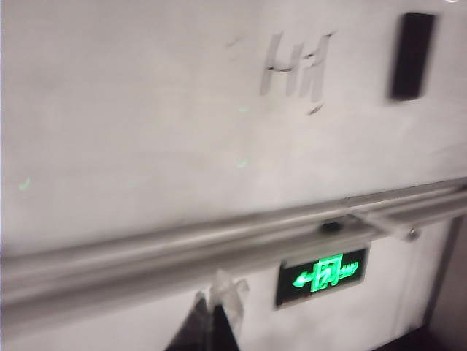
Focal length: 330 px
nearest to the jaws — the whiteboard at (146, 110) or the writing at (295, 66)?
The whiteboard
Approach-axis distance from fingertips to the tray at (146, 263), please. Report lengths in inches.
9.6 in
Must the end effector translate rightward to align with the tray at (146, 263)? Return a boolean.
False
